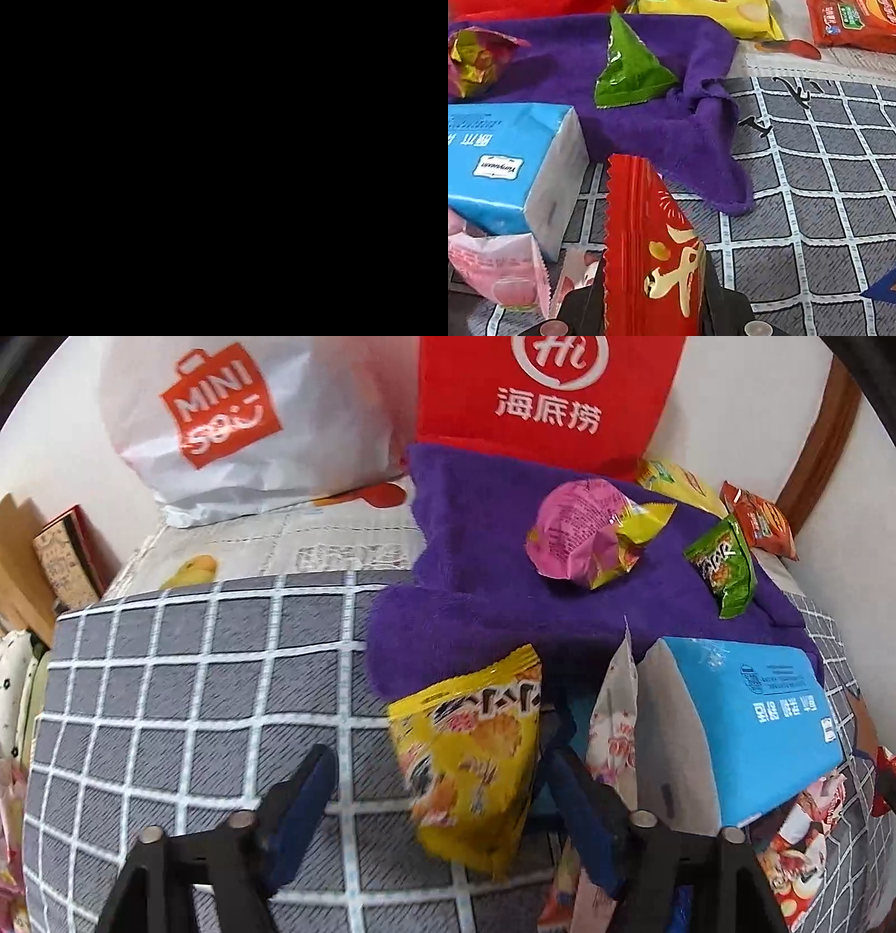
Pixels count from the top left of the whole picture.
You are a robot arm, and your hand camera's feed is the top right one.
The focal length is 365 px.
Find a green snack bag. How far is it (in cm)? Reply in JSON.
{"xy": [628, 66], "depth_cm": 29.1}
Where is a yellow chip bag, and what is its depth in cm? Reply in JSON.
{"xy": [707, 3], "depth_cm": 40.2}
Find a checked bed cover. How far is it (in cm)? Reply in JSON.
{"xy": [854, 180], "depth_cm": 23.6}
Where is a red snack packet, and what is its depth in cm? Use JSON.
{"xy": [649, 290], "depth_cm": 7.7}
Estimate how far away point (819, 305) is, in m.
0.170
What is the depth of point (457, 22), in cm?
41.2
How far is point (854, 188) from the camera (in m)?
0.230
